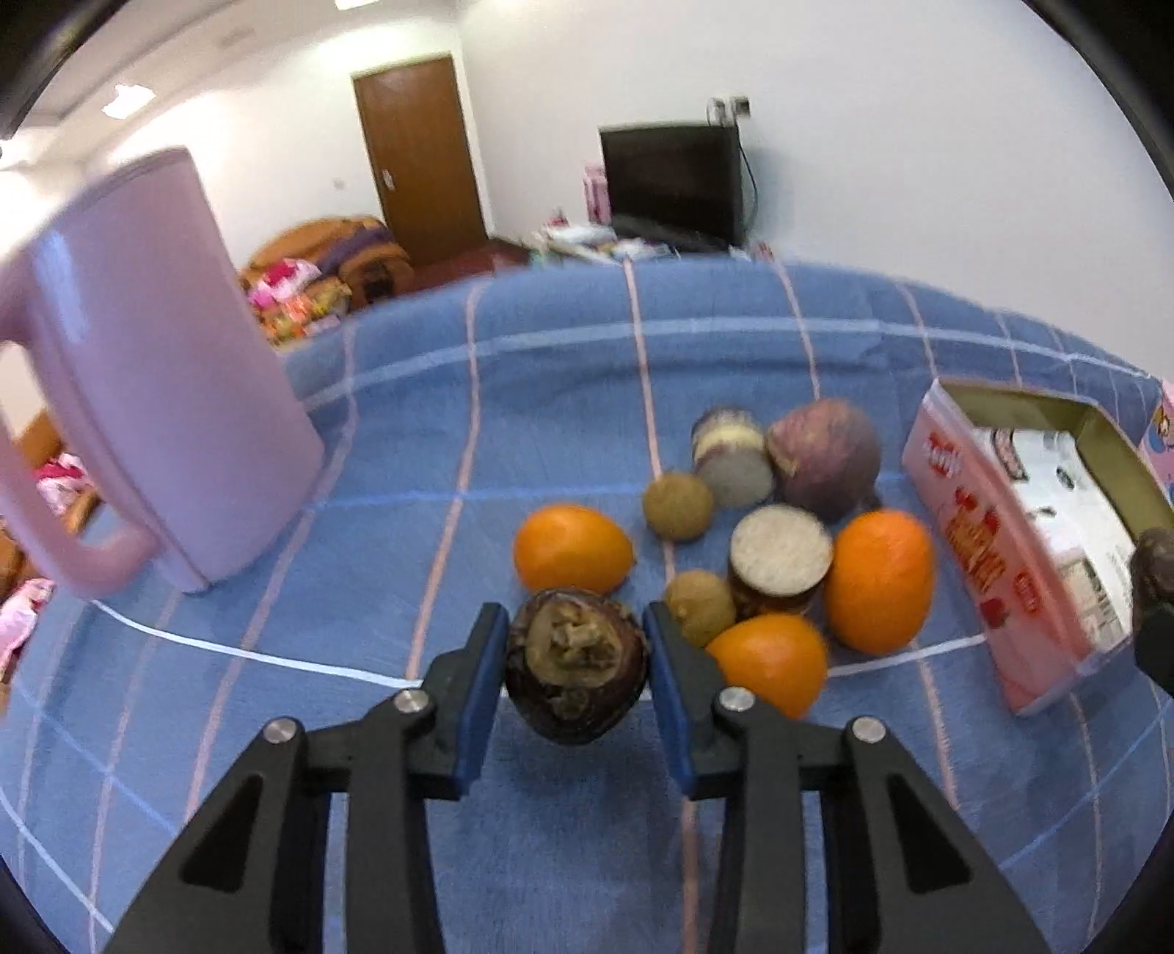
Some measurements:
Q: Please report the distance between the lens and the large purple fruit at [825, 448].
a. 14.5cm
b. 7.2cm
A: a
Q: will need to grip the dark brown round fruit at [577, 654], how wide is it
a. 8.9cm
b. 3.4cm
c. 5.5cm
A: b
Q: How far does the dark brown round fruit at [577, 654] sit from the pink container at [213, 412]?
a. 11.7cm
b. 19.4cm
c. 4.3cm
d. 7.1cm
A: b
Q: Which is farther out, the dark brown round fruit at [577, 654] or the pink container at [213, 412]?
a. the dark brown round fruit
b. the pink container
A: b
